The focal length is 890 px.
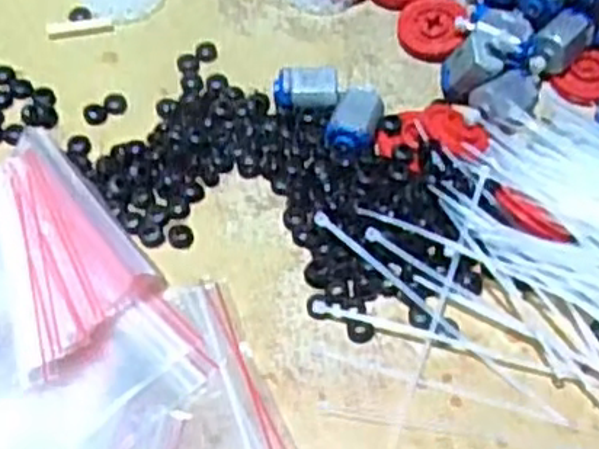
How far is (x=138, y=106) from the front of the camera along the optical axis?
1.283ft

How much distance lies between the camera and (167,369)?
32.0cm

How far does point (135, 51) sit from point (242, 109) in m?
0.063

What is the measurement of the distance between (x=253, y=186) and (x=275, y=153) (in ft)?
0.056

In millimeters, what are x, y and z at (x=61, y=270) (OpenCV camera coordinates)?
(-85, 17, 322)

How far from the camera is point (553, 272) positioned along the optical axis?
33.0cm

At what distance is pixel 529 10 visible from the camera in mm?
397

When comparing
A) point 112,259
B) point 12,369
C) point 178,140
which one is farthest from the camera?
point 178,140

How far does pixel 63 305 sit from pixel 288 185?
0.103 m

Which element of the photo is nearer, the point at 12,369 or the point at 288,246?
the point at 12,369

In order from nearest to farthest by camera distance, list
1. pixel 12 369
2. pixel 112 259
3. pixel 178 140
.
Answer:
pixel 12 369 → pixel 112 259 → pixel 178 140

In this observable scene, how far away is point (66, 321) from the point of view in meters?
0.311

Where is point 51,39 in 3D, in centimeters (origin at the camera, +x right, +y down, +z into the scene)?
(-11.1, -8.3, 41.0)

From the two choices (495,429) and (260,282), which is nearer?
(495,429)

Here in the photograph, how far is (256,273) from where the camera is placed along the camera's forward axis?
346 mm

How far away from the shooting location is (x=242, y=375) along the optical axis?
31.8cm

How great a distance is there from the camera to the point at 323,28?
1.378ft

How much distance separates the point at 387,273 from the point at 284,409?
6.4 cm

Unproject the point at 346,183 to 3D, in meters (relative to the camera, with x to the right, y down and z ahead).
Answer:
(0.019, -0.016, 0.358)

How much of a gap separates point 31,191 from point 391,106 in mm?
157

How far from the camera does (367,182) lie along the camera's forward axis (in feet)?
1.163

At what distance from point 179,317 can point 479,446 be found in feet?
0.386

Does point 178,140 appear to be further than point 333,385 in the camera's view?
Yes
